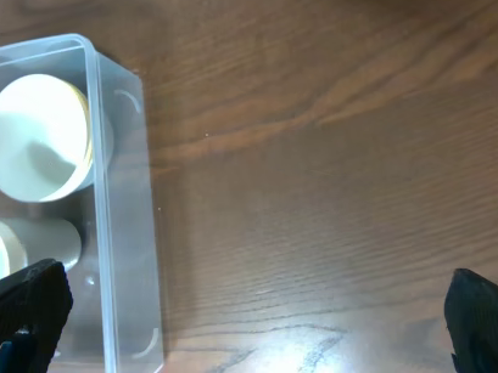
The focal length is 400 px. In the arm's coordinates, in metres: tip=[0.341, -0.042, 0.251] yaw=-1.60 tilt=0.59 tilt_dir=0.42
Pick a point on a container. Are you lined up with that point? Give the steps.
Container: at (111, 337)
Spot straight below the gripper: (337, 221)
Offset right in the image: about -0.161 m
Offset up in the image: about -0.085 m
Image right, in the arm's axes = (cos(yaw), sin(yaw)) = (cos(-1.60), sin(-1.60)) = (-0.029, -1.000)
Image up, in the arm's axes = (-sin(yaw), cos(yaw)) = (1.000, -0.029)
Move = offset right * image right + offset up * image up = -0.161 * (-0.029, -1.000) + (-0.085) * (1.000, -0.029) = (-0.080, 0.163) m
Target = tip + move = (0.341, -0.042) + (-0.080, 0.163) = (0.261, 0.121) m
Length of the move = sqrt((-0.080)^2 + 0.163^2) = 0.182 m
Lined up (within 0.02 m)? 0.182 >= 0.02, so no
